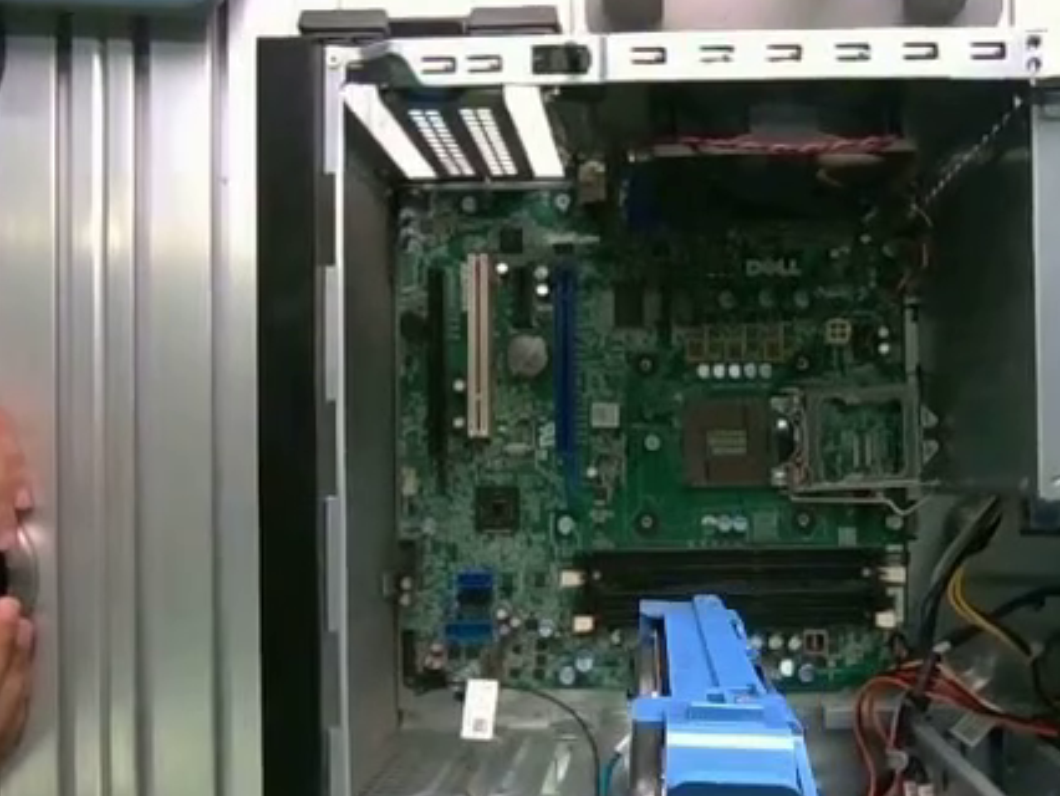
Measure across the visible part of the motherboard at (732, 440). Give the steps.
Real size ≈ 24.3 cm
Endpoints: (399, 440), (919, 440)
Size in the image = 919 - 399 = 520 px
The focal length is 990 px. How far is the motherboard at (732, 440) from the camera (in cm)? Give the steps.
Distance = focal length · real size / size in the image = 990 · 24.3 / 520 = 46.3 cm
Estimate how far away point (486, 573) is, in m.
0.47
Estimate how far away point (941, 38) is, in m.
0.32
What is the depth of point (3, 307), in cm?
49.2
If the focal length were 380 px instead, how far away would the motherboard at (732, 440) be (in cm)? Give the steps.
Distance = focal length · real size / size in the image = 380 · 24.3 / 520 = 17.8 cm
